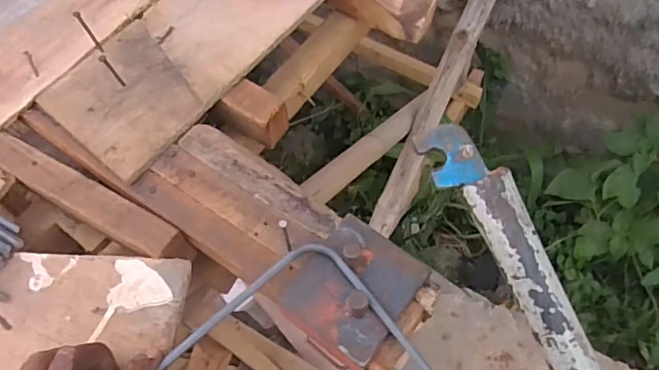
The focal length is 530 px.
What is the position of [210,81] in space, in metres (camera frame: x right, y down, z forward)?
(-0.120, -0.104, 0.538)

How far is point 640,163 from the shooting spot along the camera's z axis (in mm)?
1229

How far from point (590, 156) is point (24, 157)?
1.614 meters

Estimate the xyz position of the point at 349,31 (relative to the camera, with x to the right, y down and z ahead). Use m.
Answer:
(0.026, -0.190, 0.655)

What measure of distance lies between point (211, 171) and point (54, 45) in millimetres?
243

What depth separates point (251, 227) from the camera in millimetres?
473

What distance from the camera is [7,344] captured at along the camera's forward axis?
1.470ft

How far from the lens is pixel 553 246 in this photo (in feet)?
5.718

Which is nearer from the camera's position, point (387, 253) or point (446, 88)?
point (387, 253)

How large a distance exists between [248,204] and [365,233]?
0.111 meters

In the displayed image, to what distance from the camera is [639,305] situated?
65.68 inches

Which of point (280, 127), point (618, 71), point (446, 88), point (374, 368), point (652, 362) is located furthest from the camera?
point (652, 362)

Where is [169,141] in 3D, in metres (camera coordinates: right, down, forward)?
(-0.154, -0.042, 0.517)

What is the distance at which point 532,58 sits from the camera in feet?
5.046

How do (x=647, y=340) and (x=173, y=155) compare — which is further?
(x=647, y=340)

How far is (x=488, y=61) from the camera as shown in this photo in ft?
5.266

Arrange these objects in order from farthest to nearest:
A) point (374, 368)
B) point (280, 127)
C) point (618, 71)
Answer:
point (618, 71)
point (280, 127)
point (374, 368)

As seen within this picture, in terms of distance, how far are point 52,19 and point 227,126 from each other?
23.4 cm

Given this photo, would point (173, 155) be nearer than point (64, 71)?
Yes

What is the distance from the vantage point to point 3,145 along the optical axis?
53.3cm

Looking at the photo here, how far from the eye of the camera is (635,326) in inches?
65.26

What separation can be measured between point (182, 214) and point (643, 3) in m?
1.296

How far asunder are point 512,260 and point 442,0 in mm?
1413
